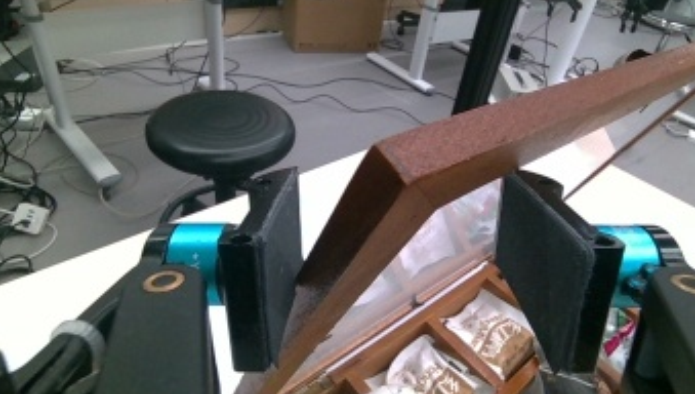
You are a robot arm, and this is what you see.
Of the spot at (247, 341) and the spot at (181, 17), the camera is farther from the spot at (181, 17).
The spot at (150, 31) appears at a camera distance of 1.63 m.
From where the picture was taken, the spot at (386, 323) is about 0.26 m away.
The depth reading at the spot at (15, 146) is 1.54 m.
